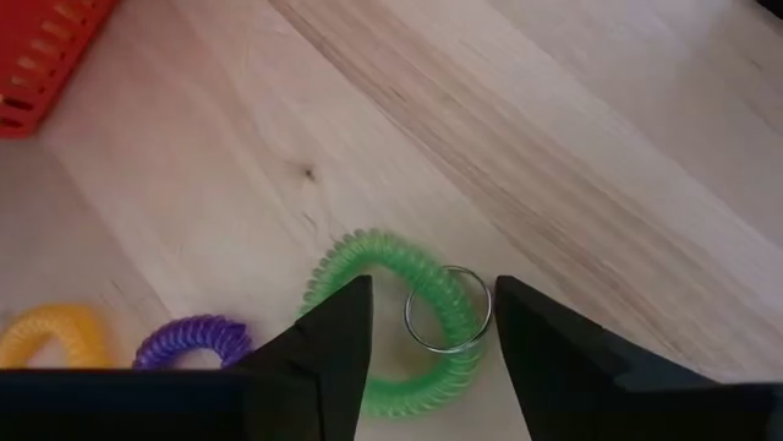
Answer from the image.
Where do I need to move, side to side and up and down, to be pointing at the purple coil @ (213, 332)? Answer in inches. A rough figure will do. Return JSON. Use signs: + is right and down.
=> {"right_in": -3, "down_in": 1}
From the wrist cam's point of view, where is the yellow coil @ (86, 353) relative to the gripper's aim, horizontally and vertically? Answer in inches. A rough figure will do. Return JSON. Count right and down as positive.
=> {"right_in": -5, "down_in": 1}
